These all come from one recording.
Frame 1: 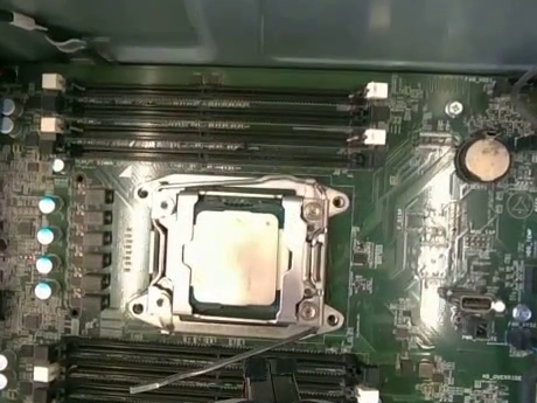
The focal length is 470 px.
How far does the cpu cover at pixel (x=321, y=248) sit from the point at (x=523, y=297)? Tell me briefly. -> approx 9.8 centimetres
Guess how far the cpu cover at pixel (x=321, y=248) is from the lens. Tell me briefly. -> Depth: 21.6 centimetres.
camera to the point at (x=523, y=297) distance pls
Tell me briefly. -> Around 22.3 centimetres.
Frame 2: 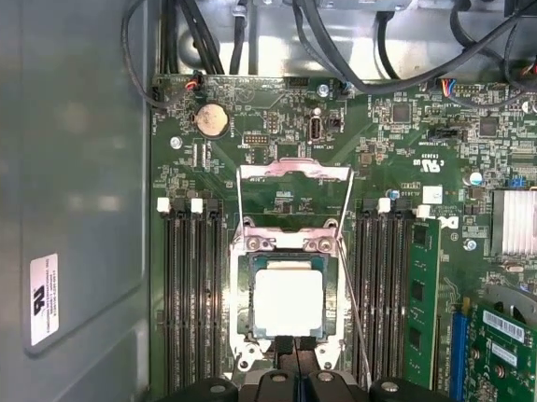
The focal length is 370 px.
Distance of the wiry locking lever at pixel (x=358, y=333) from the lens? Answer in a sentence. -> The wiry locking lever at pixel (x=358, y=333) sits about 24.2 centimetres away.
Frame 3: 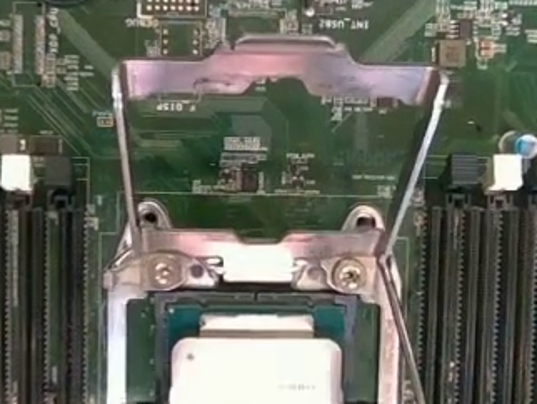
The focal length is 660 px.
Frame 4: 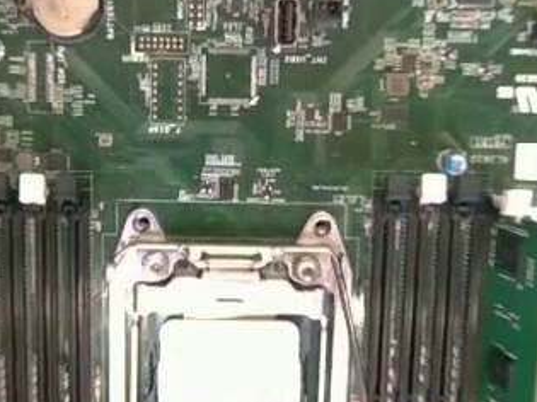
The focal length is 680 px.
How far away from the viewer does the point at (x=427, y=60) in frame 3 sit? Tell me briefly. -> 17.3 centimetres or so.
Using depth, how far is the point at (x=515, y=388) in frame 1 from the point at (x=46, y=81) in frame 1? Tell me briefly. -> About 26.0 centimetres.
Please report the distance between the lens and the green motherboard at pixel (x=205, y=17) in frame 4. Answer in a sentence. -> The green motherboard at pixel (x=205, y=17) in frame 4 sits about 20.1 centimetres away.
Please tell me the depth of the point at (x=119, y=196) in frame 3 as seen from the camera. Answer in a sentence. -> The camera is 16.8 centimetres from the point at (x=119, y=196) in frame 3.
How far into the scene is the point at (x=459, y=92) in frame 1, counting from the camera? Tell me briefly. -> Estimated at 22.3 centimetres.
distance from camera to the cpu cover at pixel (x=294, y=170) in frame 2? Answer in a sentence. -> Its depth is about 23.3 centimetres.
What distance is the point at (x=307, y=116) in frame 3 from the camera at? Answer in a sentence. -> It's about 17.1 centimetres away.
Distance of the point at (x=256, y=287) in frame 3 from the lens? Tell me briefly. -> Roughly 16.9 centimetres from the viewpoint.
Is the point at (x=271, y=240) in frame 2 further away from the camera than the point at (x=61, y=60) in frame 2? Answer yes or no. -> Yes
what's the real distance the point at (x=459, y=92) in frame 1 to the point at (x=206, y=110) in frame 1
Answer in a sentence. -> I get 12.0 centimetres.
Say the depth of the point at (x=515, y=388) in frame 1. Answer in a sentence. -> The point at (x=515, y=388) in frame 1 sits about 22.3 centimetres away.
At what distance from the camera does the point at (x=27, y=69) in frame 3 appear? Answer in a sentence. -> Its depth is about 16.3 centimetres.
